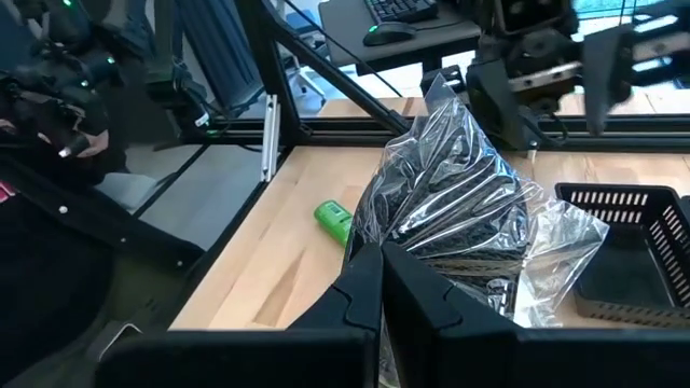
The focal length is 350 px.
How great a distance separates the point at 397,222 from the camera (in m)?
0.115

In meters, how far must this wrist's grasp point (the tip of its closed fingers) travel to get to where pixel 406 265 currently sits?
0.024

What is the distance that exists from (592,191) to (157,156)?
263.9cm

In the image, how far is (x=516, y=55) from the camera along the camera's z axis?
0.881 ft

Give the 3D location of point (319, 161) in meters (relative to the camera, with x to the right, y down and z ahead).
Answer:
(-0.058, -0.058, 0.624)

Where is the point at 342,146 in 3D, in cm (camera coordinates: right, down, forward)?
(-1.9, -8.8, 64.5)

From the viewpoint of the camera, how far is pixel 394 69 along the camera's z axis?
33.55 inches

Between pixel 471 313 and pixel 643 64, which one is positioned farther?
pixel 643 64

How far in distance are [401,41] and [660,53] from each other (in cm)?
64.2

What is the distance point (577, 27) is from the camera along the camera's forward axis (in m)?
0.260

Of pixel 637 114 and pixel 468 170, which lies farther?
pixel 637 114

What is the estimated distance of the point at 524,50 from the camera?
265 millimetres

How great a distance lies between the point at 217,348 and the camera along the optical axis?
3.4 centimetres

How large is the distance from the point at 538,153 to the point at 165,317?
56.5 centimetres

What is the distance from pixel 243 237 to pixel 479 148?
16.97 inches

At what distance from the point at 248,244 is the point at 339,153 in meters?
0.232

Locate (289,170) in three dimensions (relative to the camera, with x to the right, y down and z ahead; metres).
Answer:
(-0.111, -0.040, 0.617)

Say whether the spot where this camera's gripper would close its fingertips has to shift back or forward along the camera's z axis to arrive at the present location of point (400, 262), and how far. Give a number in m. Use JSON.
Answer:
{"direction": "back", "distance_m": 0.022}

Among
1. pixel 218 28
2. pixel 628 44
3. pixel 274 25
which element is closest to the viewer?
pixel 628 44

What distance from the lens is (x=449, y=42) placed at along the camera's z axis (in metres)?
0.789

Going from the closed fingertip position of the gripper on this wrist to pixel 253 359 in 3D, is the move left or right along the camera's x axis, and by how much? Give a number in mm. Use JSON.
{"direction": "left", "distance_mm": 20}

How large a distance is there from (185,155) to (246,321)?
2.262 m

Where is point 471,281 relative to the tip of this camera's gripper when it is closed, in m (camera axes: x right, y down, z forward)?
(0.031, 0.012, 0.014)

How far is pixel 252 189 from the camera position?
0.594 m

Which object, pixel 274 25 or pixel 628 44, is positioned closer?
pixel 628 44

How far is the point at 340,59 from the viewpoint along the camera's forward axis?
774 millimetres

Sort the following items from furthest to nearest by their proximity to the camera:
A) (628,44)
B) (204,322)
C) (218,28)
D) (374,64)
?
(218,28) > (374,64) > (204,322) > (628,44)
